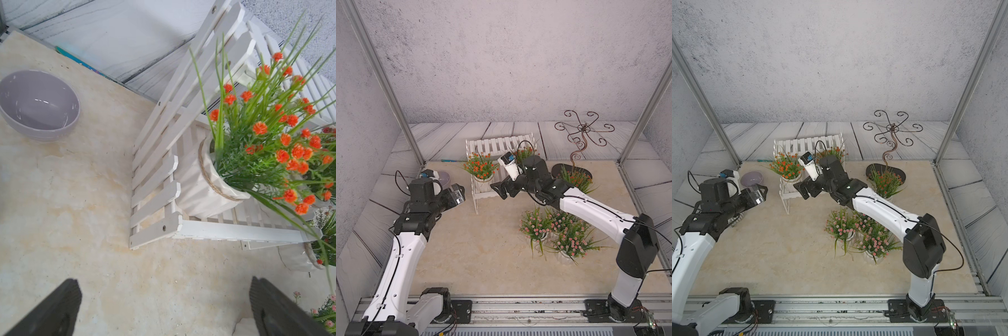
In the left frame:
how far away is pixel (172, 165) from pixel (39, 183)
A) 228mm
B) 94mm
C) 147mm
A
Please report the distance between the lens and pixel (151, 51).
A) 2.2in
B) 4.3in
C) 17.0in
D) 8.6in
C
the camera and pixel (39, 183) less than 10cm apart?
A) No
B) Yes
A
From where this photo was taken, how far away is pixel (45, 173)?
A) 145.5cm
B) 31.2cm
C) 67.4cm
B
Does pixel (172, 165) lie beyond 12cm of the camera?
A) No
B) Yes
B
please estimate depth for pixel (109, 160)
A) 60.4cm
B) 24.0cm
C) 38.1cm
C
